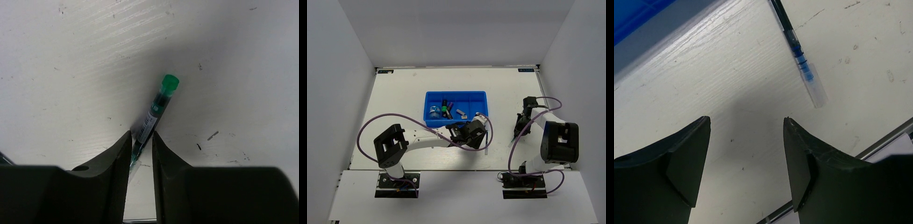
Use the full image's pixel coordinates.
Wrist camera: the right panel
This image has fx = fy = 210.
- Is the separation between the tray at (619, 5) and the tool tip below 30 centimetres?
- Yes
